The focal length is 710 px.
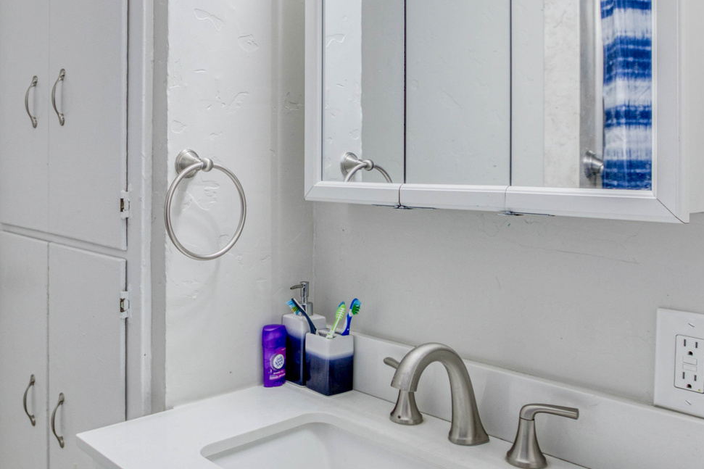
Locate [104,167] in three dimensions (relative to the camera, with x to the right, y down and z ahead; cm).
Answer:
(-44, -12, 119)

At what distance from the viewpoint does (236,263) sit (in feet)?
4.09

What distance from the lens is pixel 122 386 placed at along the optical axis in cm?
118

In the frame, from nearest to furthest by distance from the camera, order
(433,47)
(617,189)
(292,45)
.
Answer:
(617,189) < (433,47) < (292,45)

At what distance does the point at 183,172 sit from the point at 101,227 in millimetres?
211

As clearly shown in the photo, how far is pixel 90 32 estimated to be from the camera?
1204 mm

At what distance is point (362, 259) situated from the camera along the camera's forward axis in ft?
4.33

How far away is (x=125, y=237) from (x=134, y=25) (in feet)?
1.19

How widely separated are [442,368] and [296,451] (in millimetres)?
265

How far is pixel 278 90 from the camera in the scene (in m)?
1.29

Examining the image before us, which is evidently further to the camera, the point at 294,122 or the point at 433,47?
the point at 294,122

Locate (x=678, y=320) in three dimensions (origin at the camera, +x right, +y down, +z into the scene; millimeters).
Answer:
(397, 102, 992)

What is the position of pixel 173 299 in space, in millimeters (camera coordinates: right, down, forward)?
(-298, 107, 1153)

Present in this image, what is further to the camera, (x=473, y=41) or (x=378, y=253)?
(x=378, y=253)

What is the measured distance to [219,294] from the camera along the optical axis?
1.22 metres

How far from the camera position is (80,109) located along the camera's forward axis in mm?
1244

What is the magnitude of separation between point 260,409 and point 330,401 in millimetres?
129

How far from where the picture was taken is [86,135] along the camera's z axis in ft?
4.04

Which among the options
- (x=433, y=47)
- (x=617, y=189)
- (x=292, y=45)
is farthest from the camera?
(x=292, y=45)

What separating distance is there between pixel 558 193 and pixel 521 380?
305 millimetres

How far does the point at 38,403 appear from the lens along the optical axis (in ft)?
4.68

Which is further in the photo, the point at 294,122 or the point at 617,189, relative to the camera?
the point at 294,122

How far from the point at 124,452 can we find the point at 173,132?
50 cm
